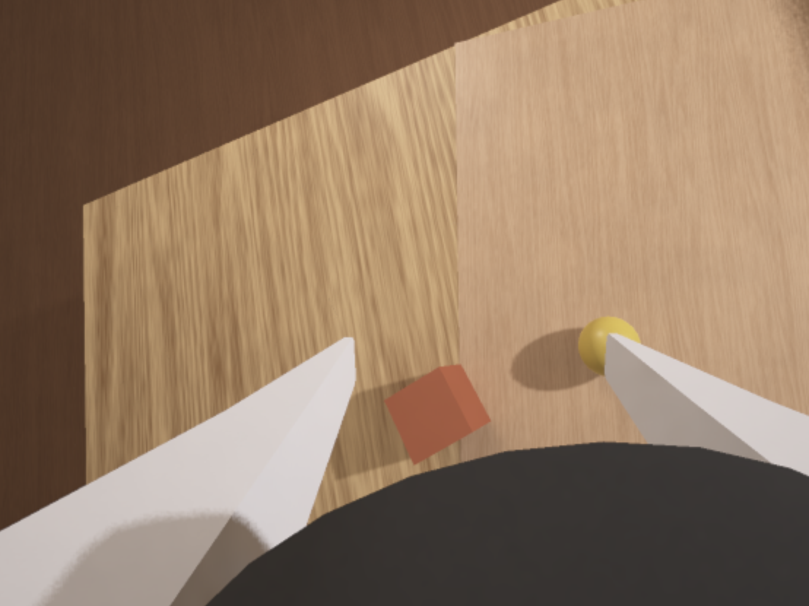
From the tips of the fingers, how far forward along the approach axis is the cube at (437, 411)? Around 18.6cm
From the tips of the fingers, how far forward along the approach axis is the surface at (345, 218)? Around 33.1cm
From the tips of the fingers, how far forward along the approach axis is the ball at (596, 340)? Around 17.6cm
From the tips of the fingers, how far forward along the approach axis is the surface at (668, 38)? Around 28.0cm
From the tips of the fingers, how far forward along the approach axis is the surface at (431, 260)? Around 28.4cm
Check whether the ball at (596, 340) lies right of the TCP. Yes
